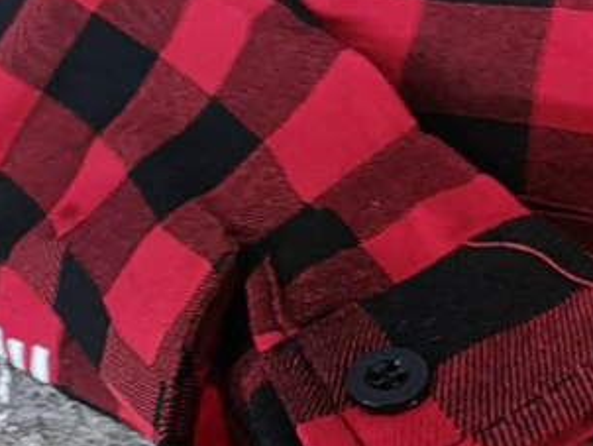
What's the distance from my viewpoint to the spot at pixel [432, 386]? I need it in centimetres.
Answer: About 10.5 centimetres from the camera.
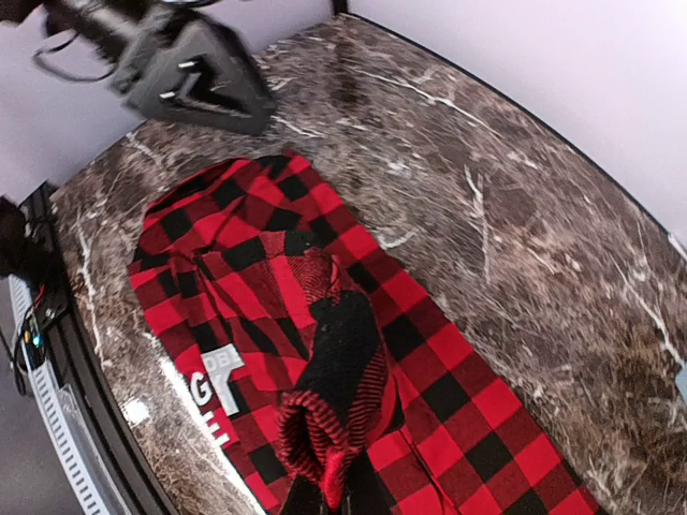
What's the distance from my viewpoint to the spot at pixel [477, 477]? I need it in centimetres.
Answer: About 29.2 centimetres from the camera.
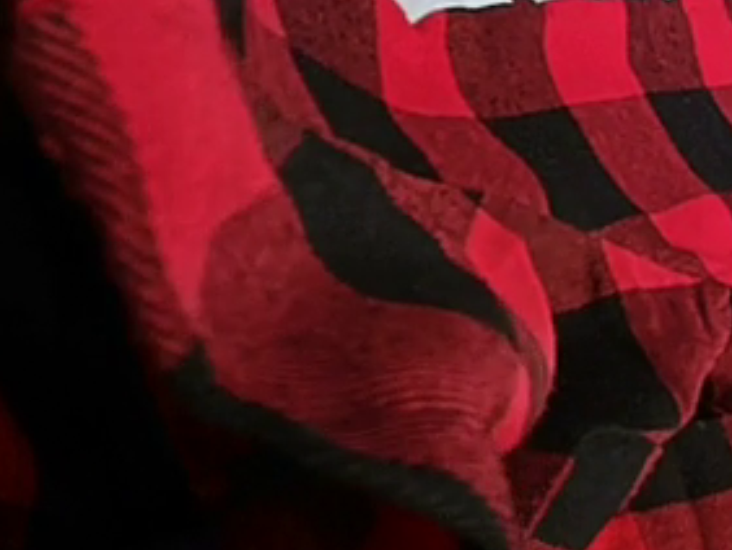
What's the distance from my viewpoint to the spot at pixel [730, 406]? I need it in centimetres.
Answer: About 23.3 centimetres from the camera.
